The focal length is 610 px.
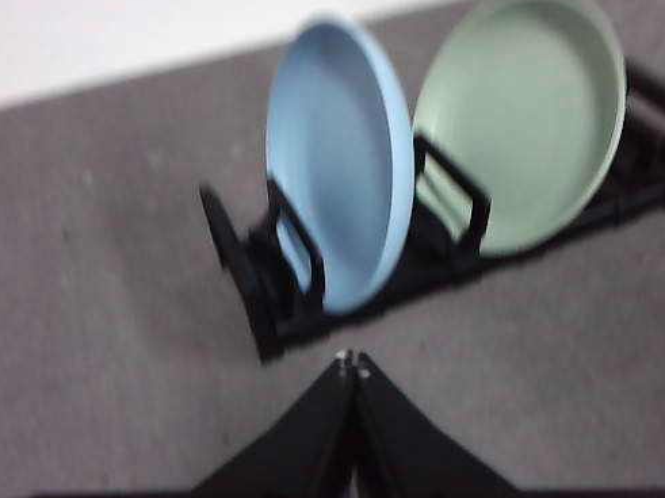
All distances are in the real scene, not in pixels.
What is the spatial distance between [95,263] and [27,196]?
129 millimetres

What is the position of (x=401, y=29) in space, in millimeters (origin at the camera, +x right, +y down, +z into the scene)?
(85, -270, 754)

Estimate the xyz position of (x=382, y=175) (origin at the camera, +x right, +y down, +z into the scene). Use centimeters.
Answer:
(3.2, -4.7, 38.8)

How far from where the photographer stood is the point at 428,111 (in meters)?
0.521

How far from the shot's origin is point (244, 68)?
2.393ft

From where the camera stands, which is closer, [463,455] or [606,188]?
[463,455]

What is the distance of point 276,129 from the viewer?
0.490 metres

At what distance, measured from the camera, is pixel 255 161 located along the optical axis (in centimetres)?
59.9

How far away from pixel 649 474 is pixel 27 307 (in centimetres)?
44.9

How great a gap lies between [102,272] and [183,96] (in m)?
0.268

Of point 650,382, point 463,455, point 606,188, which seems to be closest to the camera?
point 463,455

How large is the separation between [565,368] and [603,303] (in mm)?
66

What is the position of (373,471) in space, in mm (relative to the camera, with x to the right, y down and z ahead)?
(6, 35, 97)

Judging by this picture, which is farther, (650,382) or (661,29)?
(661,29)

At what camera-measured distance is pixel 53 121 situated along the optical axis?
0.683 metres

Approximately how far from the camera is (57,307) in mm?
487

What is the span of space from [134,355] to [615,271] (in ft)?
1.182

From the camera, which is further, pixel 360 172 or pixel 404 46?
pixel 404 46

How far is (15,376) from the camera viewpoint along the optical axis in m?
0.443

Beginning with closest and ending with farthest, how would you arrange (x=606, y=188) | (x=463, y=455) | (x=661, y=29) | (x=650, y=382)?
(x=463, y=455) < (x=650, y=382) < (x=606, y=188) < (x=661, y=29)

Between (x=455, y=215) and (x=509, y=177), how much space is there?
0.052m

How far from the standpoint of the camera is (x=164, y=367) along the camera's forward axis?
0.438m

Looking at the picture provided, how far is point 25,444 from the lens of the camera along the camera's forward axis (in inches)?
15.89
